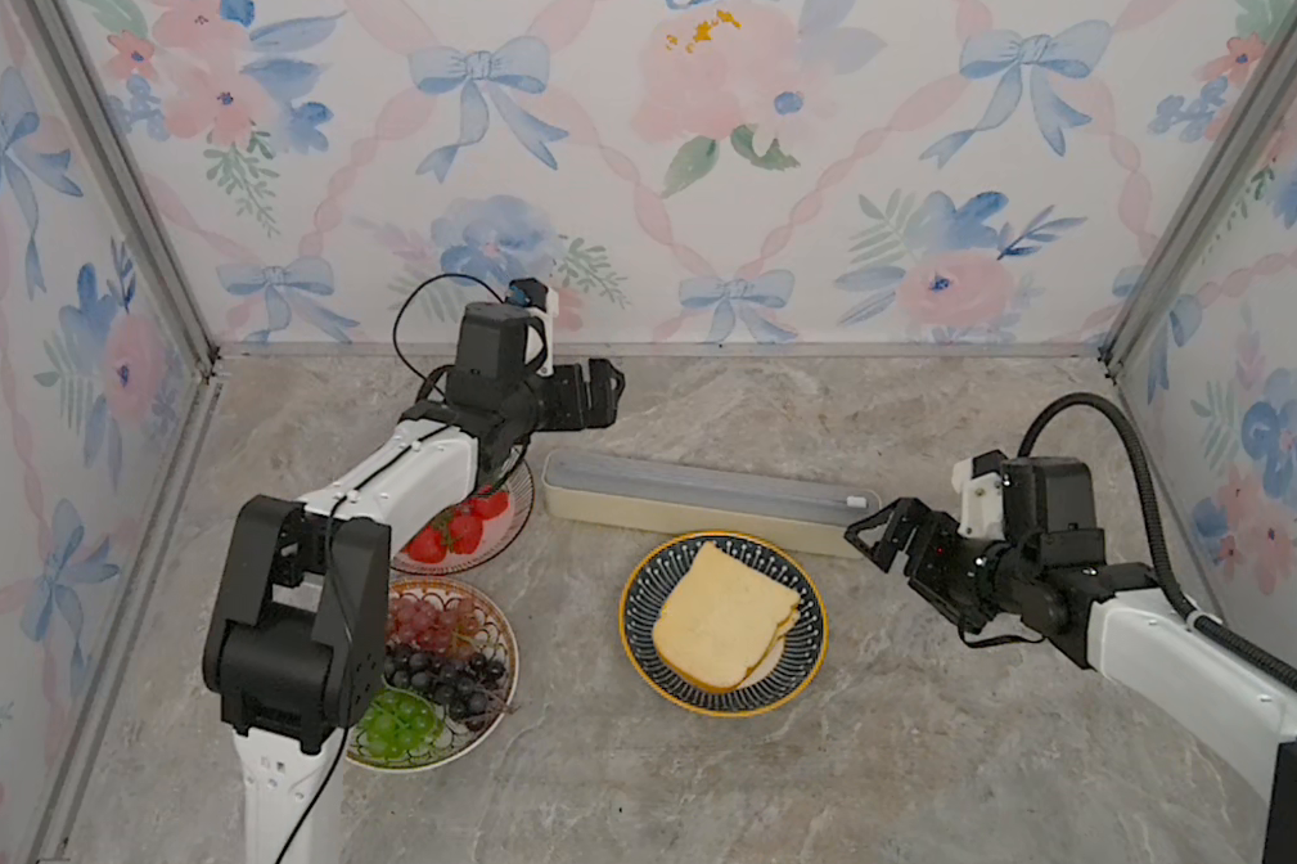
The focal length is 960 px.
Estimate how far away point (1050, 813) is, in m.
0.874
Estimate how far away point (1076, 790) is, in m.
0.888
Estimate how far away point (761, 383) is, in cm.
121.0
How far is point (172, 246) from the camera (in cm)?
114.0
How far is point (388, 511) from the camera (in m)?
0.618
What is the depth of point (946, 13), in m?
0.938
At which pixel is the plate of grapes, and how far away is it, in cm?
(458, 658), 92.9 cm
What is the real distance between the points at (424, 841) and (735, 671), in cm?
32.2
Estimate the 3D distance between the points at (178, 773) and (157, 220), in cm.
61.4
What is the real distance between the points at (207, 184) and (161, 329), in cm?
21.2
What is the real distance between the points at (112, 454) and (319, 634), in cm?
65.1
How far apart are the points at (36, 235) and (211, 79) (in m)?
0.234
